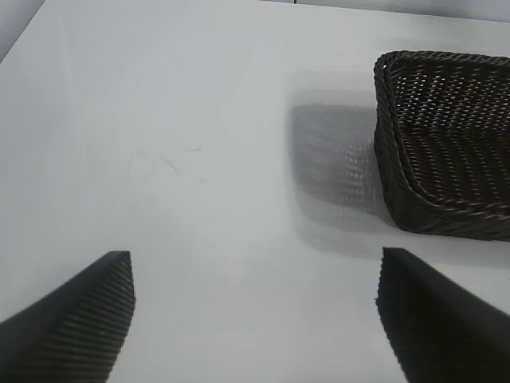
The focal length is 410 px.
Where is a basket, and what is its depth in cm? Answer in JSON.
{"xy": [441, 144], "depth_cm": 47.9}
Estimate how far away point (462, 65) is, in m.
0.43
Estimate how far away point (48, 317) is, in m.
0.08
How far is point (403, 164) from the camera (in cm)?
35.6
